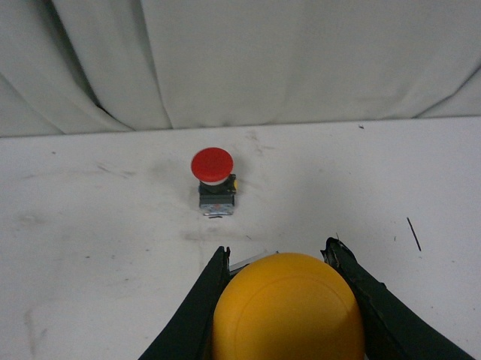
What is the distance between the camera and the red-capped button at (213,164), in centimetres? I'd estimate 27.1cm.
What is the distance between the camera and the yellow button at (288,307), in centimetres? I'd estimate 6.9cm.
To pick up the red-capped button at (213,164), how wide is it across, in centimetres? 3.8cm, roughly.
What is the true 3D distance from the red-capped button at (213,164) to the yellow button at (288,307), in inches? My estimate is 8.3in.
